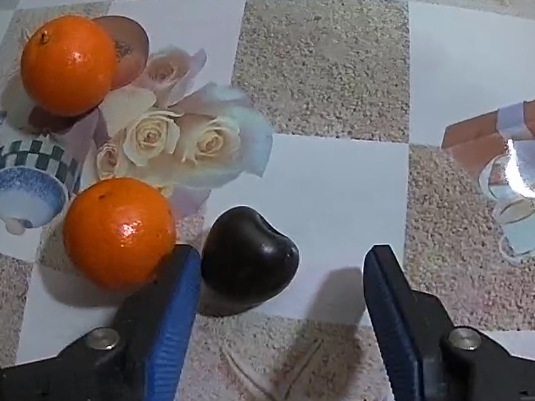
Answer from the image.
true width of the dark plum (m): 0.027
the dark plum range from camera (m): 0.118
